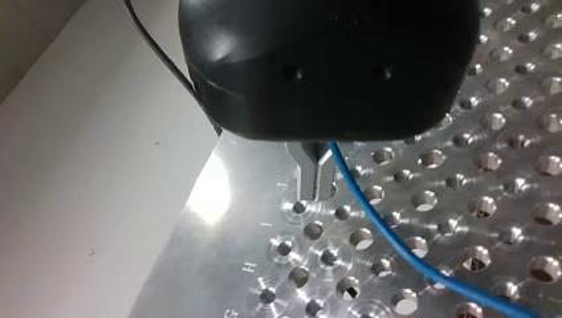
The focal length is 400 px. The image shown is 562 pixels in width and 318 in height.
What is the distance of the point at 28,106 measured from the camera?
183.6 centimetres

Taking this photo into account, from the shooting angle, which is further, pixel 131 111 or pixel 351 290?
pixel 131 111

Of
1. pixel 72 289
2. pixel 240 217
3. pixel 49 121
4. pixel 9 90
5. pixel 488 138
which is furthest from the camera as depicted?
pixel 9 90

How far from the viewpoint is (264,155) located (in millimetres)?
200

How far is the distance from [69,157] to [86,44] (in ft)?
2.54

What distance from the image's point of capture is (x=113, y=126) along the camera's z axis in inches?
58.62

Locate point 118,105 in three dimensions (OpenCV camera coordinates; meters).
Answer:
(-0.642, -0.255, 1.555)

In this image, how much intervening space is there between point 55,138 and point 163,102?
50.2 centimetres

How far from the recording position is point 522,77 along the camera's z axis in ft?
0.56

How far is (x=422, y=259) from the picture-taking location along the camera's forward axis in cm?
14.5

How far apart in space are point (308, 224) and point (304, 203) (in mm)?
11

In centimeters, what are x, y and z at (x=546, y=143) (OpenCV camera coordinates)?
(9.8, -1.0, 15.2)

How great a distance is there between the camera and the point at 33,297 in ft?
3.81

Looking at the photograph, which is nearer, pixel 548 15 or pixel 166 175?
pixel 548 15

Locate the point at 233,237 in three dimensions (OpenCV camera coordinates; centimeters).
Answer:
(-2.3, 2.9, 17.9)

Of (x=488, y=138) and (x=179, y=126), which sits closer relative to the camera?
(x=488, y=138)

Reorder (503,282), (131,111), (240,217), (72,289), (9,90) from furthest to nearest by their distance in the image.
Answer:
(9,90), (131,111), (72,289), (240,217), (503,282)

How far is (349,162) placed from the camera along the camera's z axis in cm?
18.0

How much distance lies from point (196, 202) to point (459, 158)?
0.12m

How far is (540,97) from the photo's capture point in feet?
0.54

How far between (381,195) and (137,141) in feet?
4.40

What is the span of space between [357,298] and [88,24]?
7.790 ft

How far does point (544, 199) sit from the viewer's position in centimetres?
14.1
